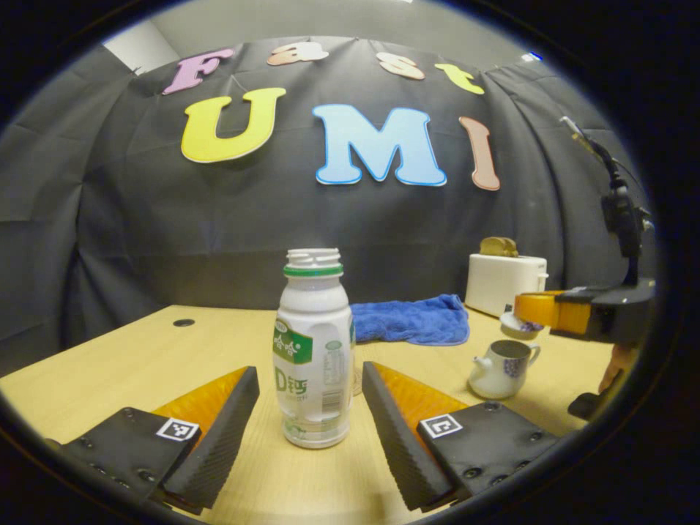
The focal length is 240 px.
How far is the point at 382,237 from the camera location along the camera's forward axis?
670 millimetres

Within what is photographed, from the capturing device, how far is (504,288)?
552 millimetres

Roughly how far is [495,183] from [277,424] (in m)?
0.990

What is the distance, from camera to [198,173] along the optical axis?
549 millimetres

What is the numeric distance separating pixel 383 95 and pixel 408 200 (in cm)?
45.5

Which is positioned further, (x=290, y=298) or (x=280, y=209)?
(x=280, y=209)

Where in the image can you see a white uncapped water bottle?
(314,350)

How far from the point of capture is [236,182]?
0.577 meters

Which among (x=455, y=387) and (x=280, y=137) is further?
(x=280, y=137)

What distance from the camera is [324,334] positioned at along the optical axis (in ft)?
0.493

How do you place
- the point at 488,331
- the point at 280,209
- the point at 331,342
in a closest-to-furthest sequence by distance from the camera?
the point at 331,342, the point at 488,331, the point at 280,209

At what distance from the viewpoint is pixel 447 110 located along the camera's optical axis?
67.6cm

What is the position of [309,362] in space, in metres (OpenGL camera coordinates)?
(-0.026, -0.078, -0.148)

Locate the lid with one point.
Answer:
(516, 325)

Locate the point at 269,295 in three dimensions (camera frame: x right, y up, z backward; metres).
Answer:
(-0.229, -0.108, -0.644)

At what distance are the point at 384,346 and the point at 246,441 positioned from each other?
13.01 inches

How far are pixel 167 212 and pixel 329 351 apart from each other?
2.308ft

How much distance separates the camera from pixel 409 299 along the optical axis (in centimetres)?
71.0

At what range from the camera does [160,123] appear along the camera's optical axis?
1.587 feet

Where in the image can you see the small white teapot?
(500, 361)
